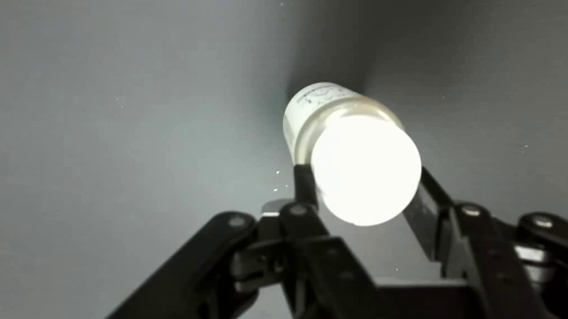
Q1. Assess if the spot at pixel (458, 78) is at a larger distance from the camera than the spot at pixel (197, 309).
A1. yep

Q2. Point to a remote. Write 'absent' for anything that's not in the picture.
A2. absent

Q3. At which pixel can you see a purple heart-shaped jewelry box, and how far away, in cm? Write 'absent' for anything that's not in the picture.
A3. absent

Q4. Estimate the distance from the camera to the bottle at (320, 103). Answer in cm. Write 'absent' for anything that's not in the picture.
A4. 18.8

